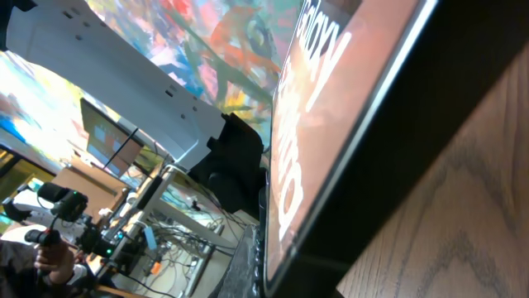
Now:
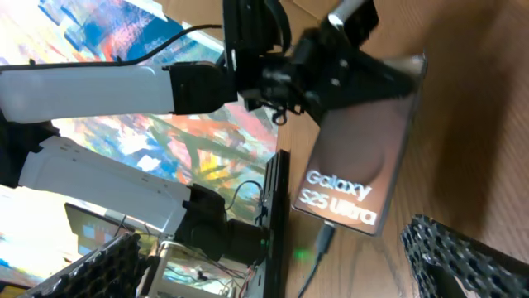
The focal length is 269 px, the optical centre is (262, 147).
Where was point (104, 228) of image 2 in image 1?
[115, 134]
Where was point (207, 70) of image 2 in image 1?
moved
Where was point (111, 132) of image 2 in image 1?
[142, 36]
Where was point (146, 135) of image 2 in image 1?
[178, 50]
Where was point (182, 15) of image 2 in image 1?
out of view
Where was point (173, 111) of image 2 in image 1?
moved
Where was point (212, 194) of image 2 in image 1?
[251, 133]
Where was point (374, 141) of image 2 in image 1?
out of view
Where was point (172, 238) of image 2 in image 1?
[189, 170]
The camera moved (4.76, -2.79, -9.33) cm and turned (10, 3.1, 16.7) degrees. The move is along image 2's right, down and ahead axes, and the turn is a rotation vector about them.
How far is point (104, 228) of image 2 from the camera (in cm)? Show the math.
Match in image 1: (115, 134)
Lens distortion: small
Without the rotation = (115, 134) rotated by (-10, -3.1, -16.7) degrees = (102, 228)
Parallax in x = 102 - 104 = -2 px, too small to triangulate
Estimated depth: about 162.3 cm
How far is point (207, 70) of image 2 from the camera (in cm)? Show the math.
Match in image 1: it moved, so can't triangulate
Estimated depth: about 30.3 cm
